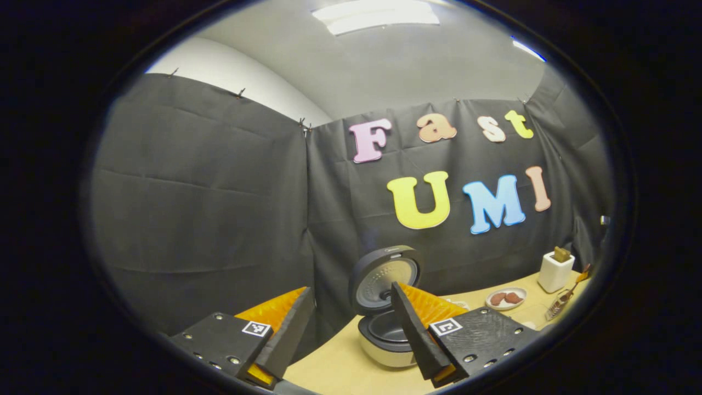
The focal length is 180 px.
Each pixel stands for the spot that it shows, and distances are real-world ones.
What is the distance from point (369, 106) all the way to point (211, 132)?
285.0 centimetres

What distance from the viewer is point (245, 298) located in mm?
581

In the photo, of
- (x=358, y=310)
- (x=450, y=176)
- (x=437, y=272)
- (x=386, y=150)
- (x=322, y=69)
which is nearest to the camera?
(x=358, y=310)

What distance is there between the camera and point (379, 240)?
3.118 feet

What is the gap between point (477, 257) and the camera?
28.74 inches

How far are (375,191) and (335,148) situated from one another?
487 mm

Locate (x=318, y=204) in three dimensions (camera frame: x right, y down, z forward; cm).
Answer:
(-21.1, 4.4, 113.6)

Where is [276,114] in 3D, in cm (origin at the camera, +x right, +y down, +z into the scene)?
(-55.7, -72.1, 109.7)

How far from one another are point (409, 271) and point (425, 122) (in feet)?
3.49

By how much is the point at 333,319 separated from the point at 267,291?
0.58 meters

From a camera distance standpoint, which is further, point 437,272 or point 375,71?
point 375,71

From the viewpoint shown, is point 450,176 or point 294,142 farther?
point 294,142

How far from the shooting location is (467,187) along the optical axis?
83.7cm

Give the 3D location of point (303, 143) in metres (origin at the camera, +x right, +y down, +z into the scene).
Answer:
(-0.386, -0.509, 1.326)

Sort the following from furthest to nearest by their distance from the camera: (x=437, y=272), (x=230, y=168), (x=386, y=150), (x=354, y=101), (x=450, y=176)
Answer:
(x=354, y=101) > (x=386, y=150) > (x=450, y=176) > (x=437, y=272) > (x=230, y=168)

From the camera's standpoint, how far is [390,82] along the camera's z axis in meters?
2.07

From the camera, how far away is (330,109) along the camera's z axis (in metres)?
2.91

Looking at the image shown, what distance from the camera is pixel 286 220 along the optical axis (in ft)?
3.21

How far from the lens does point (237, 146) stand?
0.77m

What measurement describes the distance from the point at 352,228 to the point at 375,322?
0.67 meters

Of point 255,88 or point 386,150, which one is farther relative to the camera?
point 255,88

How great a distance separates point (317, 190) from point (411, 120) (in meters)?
0.87

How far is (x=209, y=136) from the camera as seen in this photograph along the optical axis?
0.61 metres
